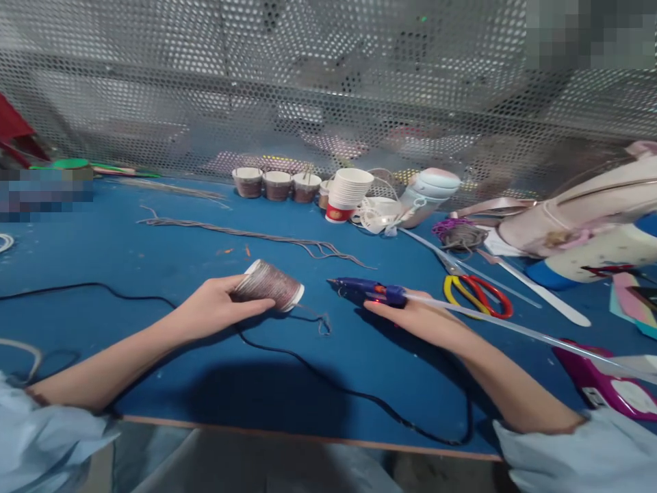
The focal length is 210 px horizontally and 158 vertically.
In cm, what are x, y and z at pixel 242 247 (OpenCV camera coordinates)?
(-16.4, 0.3, 38.7)

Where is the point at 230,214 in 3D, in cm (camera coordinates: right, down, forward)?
(-22.0, -9.4, 45.0)

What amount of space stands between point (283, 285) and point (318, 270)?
14.1 cm

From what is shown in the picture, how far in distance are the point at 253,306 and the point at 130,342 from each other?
0.12 m

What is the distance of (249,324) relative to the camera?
0.912ft

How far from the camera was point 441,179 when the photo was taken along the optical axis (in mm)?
445

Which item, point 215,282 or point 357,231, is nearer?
point 215,282

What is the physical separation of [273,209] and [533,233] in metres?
0.57

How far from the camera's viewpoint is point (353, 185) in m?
0.42

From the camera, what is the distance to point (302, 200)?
0.54 m

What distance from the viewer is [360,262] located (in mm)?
419

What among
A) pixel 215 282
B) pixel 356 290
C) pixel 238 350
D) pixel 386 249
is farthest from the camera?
pixel 386 249

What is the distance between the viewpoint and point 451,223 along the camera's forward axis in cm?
56.0

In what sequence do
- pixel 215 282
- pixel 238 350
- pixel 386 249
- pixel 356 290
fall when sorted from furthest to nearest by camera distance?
pixel 386 249 → pixel 356 290 → pixel 238 350 → pixel 215 282

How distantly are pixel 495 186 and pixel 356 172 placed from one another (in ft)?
1.78

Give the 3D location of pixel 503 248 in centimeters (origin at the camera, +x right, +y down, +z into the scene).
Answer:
(39.3, 0.8, 55.7)

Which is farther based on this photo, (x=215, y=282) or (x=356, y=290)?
(x=356, y=290)

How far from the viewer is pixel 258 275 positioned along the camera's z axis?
235mm

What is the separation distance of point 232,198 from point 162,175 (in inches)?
8.68

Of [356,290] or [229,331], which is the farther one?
[356,290]

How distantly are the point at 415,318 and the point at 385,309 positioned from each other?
35mm

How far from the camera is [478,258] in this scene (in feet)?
1.67

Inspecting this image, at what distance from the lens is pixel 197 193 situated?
0.49 meters
